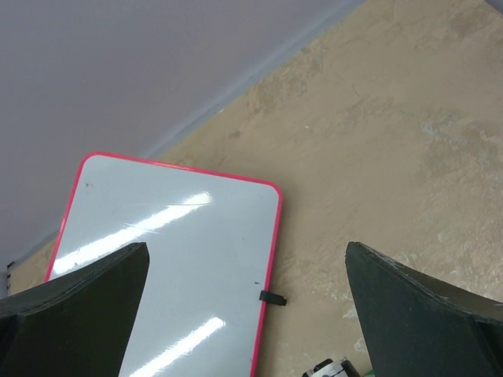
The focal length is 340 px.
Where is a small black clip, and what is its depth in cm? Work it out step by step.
Pixel: (272, 297)
Opposite edges: (259, 294), (286, 303)
Apparent size = √((286 - 259)² + (303 - 294)²) = 28 px
Actual size ≈ 3.9 cm
Distance = focal length × actual size / apparent size = 340 × 3.9 / 28 = 47.4 cm
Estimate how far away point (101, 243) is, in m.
0.467
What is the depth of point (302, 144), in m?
0.531
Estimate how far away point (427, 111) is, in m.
0.448
